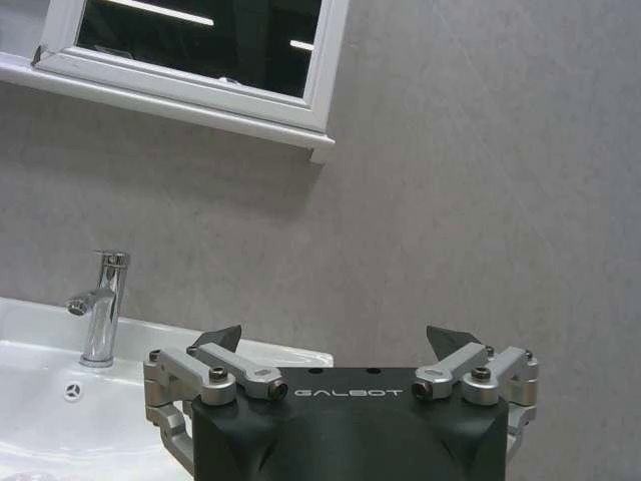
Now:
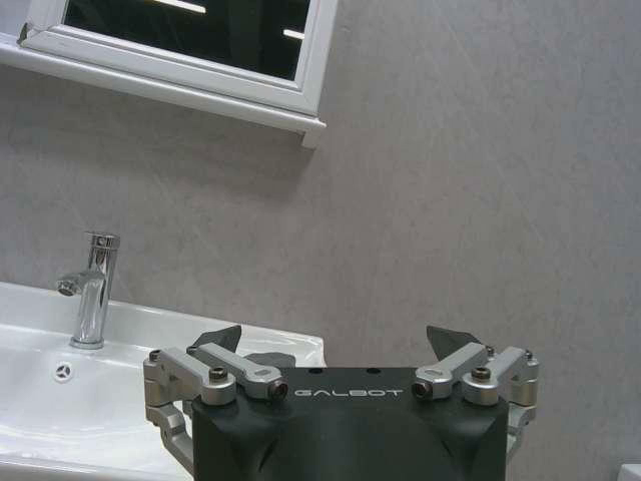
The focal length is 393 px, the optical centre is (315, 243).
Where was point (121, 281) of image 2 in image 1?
[131, 297]
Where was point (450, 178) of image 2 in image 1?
[459, 192]
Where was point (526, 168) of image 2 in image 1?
[536, 182]
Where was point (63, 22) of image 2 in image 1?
[76, 44]
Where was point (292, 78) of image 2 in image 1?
[301, 95]
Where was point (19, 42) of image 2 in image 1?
[33, 64]
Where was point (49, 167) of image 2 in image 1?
[60, 185]
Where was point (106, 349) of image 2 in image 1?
[116, 367]
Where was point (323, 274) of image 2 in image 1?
[332, 289]
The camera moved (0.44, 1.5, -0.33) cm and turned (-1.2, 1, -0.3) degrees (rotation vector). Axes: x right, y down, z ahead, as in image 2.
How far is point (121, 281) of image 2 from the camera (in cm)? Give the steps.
Match in image 1: (131, 297)
Lens distortion: small
Corrected for the turn = (131, 297) rotated by (1.2, -1, 0.3) degrees = (123, 288)
Parallax in y = 288 - 281 = 7 px, too small to triangulate
Depth ≈ 72.1 cm
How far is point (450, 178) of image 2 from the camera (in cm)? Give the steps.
Match in image 1: (459, 192)
Lens distortion: small
Corrected for the turn = (459, 192) rotated by (1.2, -1, 0.3) degrees = (452, 185)
Parallax in y = 185 - 178 = 7 px, too small to triangulate
Depth ≈ 80.8 cm
